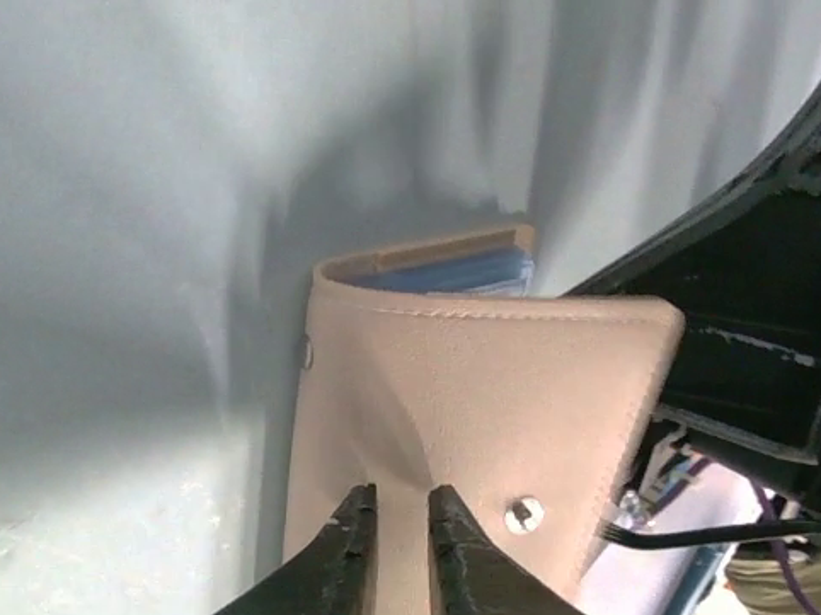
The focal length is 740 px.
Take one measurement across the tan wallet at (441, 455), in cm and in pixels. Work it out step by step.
Actual size ≈ 7.2 cm
Edge pixels: (299, 396), (599, 521)
Apparent size = √((599 − 299)² + (521 − 396)²) = 325 px
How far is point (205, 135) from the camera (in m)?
0.11
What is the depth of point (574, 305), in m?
0.13
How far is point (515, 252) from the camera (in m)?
0.18
